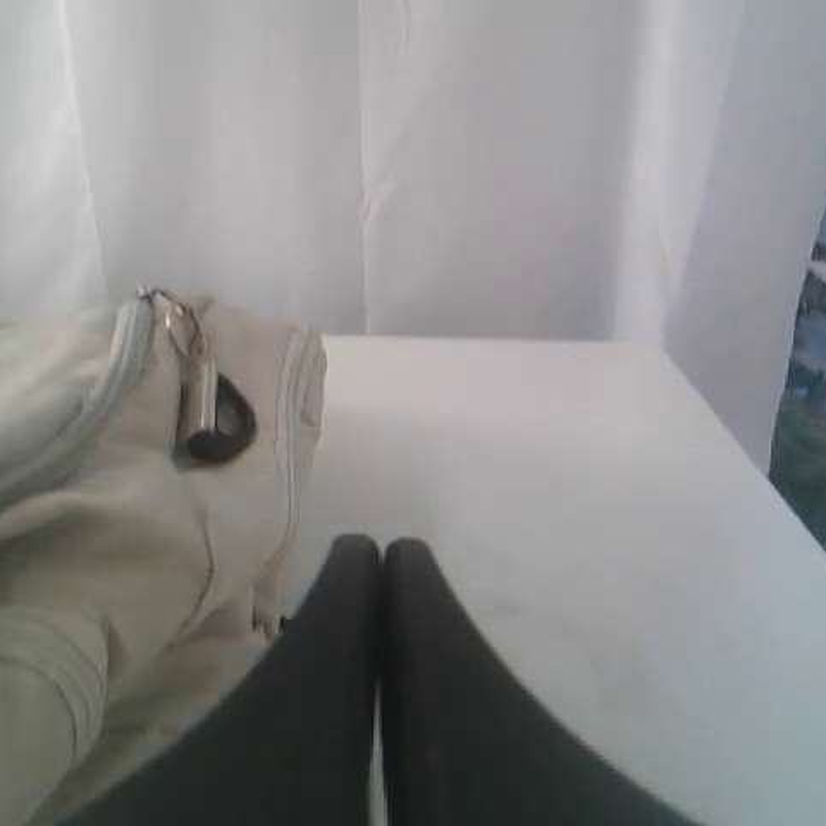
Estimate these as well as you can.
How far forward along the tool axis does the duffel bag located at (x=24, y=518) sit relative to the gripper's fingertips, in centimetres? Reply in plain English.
In the pointing direction, the distance still to close between the jaws and the duffel bag located at (x=24, y=518) is 12.7 centimetres.

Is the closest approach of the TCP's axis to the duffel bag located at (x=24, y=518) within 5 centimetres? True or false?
false

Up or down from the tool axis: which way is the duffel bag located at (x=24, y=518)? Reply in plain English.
To aim directly at the duffel bag located at (x=24, y=518), the end effector must shift, in its own frame, down.

